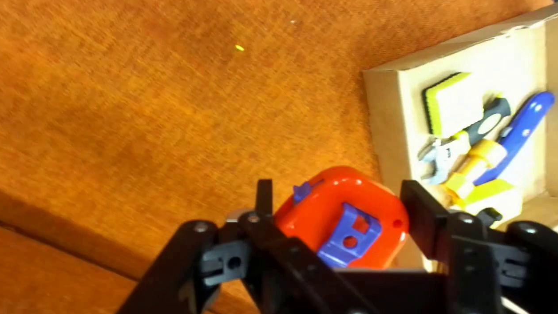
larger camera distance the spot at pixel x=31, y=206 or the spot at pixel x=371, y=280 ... The spot at pixel x=31, y=206
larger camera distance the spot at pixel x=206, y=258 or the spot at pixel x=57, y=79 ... The spot at pixel x=57, y=79
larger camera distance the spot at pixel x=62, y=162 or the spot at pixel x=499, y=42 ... The spot at pixel x=499, y=42
